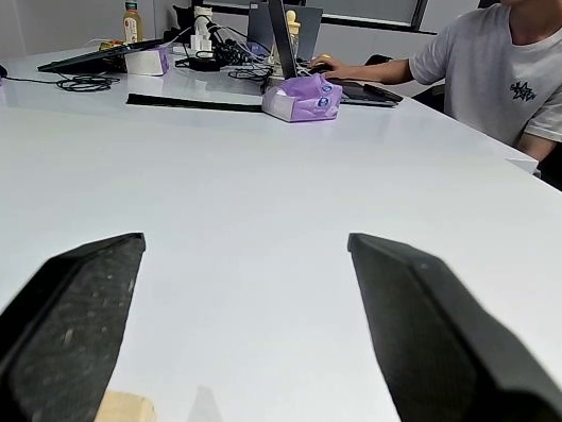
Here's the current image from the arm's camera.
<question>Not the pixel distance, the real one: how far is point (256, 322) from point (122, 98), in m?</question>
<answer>About 0.550 metres, straight-line.</answer>
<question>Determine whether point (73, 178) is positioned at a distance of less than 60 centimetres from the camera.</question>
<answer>Yep.</answer>
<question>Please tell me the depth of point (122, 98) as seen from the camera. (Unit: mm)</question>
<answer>Estimated at 575 millimetres.</answer>
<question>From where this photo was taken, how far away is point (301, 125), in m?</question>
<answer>Maybe 0.561 metres.</answer>
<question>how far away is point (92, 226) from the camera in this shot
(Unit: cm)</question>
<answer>About 23.2 centimetres.</answer>
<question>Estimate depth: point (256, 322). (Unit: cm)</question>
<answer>17.8 centimetres or so.</answer>
